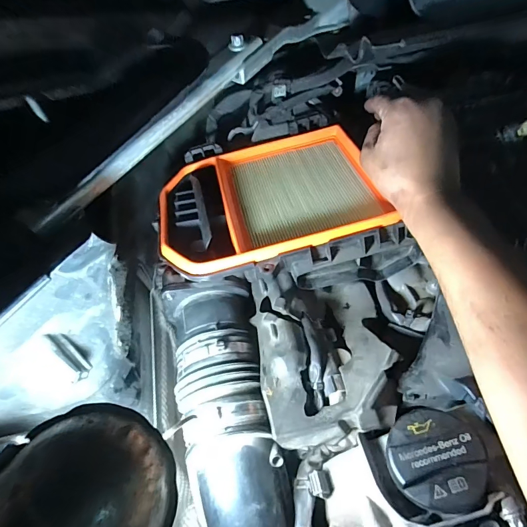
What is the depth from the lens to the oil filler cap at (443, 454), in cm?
25.2
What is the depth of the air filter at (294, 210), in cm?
40.6
